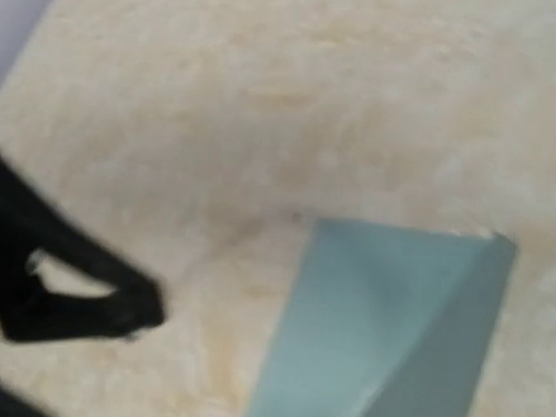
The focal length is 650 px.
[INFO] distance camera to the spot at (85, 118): 57.5 cm
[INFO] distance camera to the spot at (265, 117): 41.6 cm
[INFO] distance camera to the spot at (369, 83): 37.3 cm
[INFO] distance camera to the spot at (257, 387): 32.1 cm
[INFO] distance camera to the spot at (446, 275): 28.6 cm
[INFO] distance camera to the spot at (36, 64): 72.4 cm
